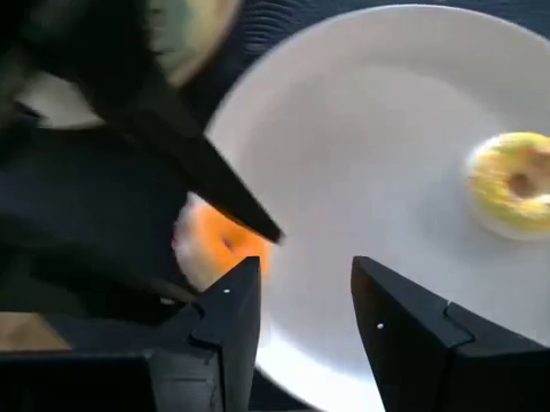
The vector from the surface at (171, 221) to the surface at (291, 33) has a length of 13.3 cm.
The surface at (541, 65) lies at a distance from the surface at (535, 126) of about 2.7 cm.
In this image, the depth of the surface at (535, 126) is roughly 17.1 cm.
